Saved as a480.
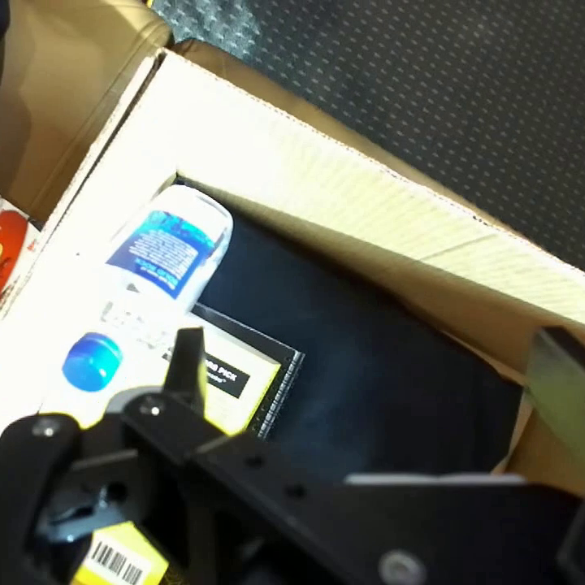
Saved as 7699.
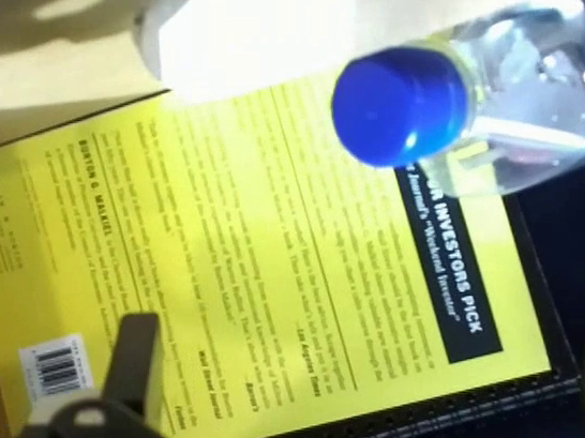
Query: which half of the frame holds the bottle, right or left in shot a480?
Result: Left
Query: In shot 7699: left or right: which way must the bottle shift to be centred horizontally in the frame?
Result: Left
